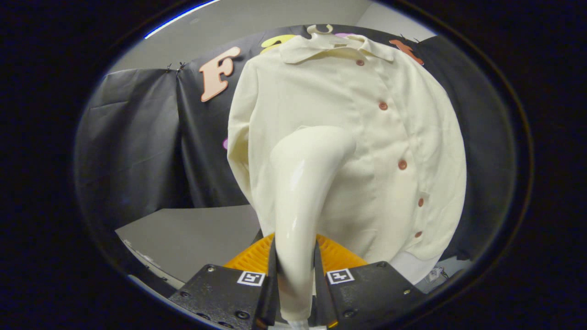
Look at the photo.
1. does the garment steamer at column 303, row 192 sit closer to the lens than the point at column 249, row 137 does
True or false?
True
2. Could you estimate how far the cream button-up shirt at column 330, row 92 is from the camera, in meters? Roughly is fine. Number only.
0.18
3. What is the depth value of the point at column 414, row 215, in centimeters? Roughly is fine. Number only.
18
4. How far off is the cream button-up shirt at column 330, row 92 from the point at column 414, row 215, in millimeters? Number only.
252
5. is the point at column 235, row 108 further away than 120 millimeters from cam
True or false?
True
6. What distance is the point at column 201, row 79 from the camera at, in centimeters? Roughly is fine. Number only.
51
